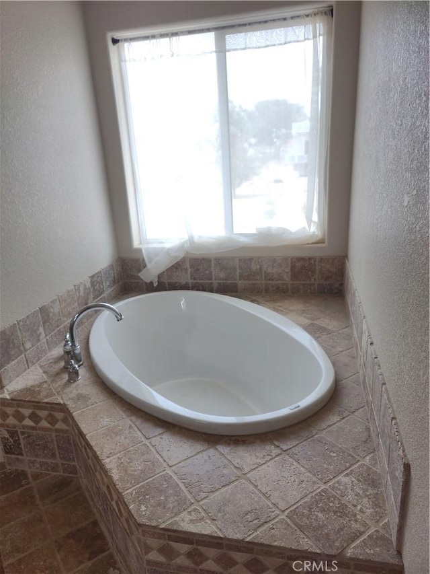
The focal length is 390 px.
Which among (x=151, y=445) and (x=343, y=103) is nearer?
(x=151, y=445)

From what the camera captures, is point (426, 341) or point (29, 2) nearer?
point (426, 341)

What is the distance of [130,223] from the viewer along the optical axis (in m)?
2.64

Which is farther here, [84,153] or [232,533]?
[84,153]

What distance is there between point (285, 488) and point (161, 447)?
1.44 feet

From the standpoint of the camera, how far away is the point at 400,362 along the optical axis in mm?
997

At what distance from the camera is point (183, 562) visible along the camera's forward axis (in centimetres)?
107

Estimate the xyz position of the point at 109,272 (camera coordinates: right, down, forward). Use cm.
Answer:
(-69, -9, 256)

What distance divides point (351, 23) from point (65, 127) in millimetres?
1589

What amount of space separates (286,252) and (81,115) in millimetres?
1470

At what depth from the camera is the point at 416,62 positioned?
93 centimetres

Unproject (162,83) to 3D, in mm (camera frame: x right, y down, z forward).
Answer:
(-315, -1217, 2336)

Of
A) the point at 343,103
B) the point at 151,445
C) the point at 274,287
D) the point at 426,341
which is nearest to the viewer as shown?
the point at 426,341

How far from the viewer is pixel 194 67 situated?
89.9 inches

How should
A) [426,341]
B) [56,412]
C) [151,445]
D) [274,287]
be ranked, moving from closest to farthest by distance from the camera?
[426,341] → [151,445] → [56,412] → [274,287]

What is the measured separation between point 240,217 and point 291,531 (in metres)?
1.84

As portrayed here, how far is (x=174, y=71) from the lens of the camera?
7.56 feet

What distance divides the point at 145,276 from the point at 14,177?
3.52 feet

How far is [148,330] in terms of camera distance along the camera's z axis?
248 centimetres

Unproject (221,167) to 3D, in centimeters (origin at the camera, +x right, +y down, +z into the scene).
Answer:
(4, -74, 243)

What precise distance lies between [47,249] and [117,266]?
734 millimetres

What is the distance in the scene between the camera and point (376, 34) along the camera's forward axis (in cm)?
149

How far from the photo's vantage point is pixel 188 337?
2.51 m
